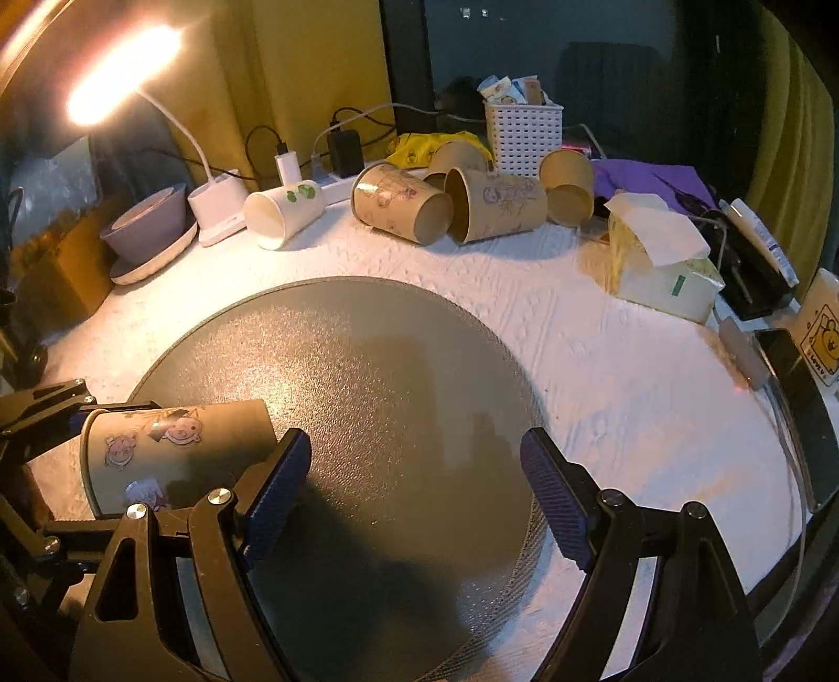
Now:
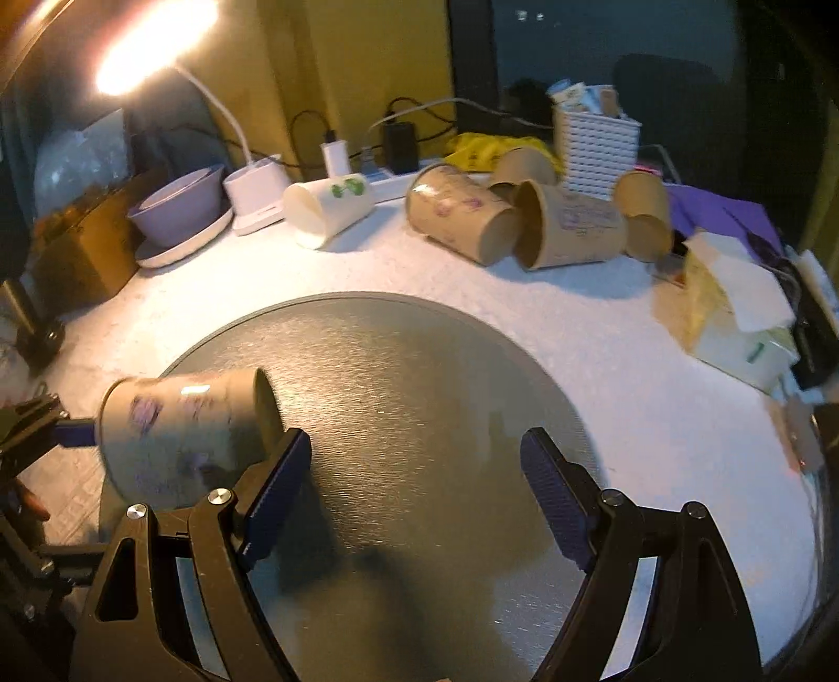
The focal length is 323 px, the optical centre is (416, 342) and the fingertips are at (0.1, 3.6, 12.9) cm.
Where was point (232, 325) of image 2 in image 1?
[207, 321]
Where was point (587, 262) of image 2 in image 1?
[515, 232]
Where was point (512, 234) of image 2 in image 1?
[446, 216]
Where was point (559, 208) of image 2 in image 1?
[482, 187]
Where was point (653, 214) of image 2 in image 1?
[574, 183]
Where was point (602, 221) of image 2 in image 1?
[524, 194]
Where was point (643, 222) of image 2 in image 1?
[565, 191]
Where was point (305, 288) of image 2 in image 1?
[269, 282]
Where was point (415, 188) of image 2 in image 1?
[358, 185]
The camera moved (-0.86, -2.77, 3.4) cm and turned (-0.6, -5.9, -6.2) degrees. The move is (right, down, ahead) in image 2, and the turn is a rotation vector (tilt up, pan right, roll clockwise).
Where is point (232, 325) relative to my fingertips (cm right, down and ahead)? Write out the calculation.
Match in image 1: (207, 321)
Lens distortion: too large to triangulate
Depth by eye ≈ 23.5 cm
Right of the camera ≈ -15.2 cm
Down from the camera ≈ -1.4 cm
From the fingertips = (right, down, depth) - fingertips = (-15.2, -1.4, 23.5) - (0.1, 3.6, 12.9) = (-15.3, -5.0, 10.6) cm
Between the fingers? no
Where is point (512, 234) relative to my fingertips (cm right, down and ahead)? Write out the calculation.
Match in image 1: (446, 216)
Lens distortion: too large to triangulate
Depth by eye ≈ 24.4 cm
Right of the camera ≈ 7.8 cm
Down from the camera ≈ -8.8 cm
From the fingertips = (right, down, depth) - fingertips = (7.8, -8.8, 24.4) - (0.1, 3.6, 12.9) = (7.7, -12.4, 11.5) cm
Between the fingers? no
